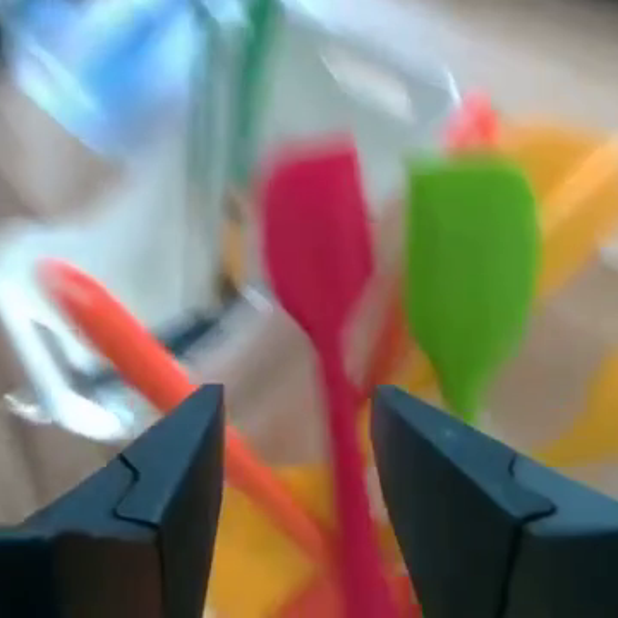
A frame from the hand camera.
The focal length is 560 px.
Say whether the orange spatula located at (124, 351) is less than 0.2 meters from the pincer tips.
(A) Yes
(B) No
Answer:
(A) Yes
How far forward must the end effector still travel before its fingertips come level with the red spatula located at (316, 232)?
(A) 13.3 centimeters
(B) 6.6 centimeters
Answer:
(B) 6.6 centimeters
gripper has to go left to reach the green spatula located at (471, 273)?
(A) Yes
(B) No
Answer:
(B) No
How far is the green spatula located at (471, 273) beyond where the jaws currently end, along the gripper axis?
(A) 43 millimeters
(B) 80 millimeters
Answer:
(A) 43 millimeters
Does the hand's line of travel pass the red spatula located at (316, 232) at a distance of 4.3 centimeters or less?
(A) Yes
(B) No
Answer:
(A) Yes
